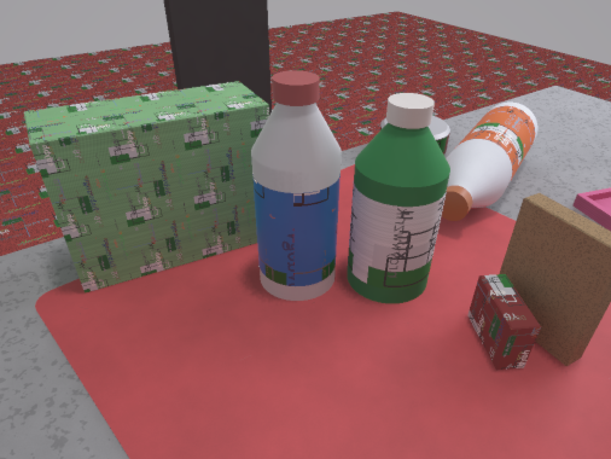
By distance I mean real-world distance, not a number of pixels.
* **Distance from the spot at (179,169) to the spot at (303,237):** 4.3 in
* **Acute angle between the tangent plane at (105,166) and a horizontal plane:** 90°
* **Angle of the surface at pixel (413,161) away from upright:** 35°
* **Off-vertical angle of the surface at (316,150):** 30°
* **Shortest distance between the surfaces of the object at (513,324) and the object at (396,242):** 1.6 in
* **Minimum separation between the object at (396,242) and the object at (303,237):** 0.4 in
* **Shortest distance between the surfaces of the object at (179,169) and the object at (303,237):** 1.0 in
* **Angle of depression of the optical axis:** 34°
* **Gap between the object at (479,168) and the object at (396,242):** 2.0 in
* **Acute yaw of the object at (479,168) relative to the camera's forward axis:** 32°
